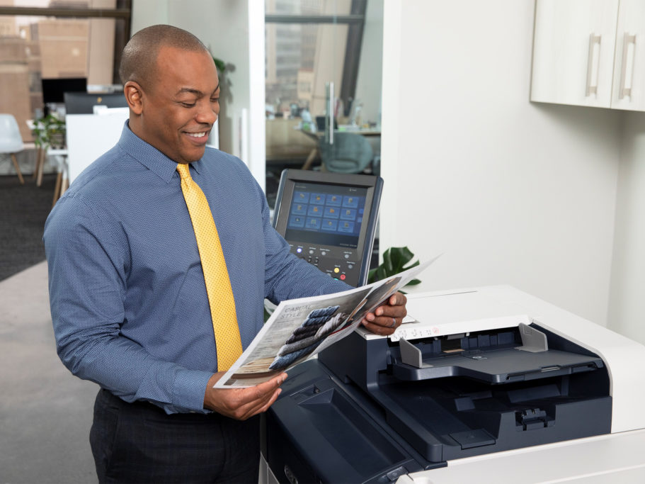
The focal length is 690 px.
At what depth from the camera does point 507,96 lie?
2.74m

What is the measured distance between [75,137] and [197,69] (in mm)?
2697

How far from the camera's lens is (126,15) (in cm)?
989

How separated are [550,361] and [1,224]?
6931 mm

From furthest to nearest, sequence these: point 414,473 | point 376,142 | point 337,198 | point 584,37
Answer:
point 376,142 → point 584,37 → point 337,198 → point 414,473

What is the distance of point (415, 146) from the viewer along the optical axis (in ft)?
8.77

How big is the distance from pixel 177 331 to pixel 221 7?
2.68 metres

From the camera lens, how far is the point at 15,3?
31.8 ft

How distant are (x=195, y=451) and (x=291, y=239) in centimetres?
75

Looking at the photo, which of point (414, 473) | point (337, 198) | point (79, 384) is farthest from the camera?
point (79, 384)

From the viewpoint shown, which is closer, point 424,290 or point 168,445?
point 168,445

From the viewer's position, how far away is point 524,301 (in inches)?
68.6

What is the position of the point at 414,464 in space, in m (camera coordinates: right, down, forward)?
(0.17, 0.40, 1.25)

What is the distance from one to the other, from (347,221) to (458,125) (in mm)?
1000

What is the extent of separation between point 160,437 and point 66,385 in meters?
2.62

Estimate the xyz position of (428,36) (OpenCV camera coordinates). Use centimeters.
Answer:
(40, -77, 260)

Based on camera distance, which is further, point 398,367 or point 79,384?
point 79,384

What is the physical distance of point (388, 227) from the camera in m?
2.72

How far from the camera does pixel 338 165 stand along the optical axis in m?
3.24

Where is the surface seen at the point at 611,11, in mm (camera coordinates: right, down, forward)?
(969, -772, 2332)

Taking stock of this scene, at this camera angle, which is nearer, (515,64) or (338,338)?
(338,338)

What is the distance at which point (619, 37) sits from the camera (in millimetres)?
2316

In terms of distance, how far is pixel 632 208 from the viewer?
2885 millimetres
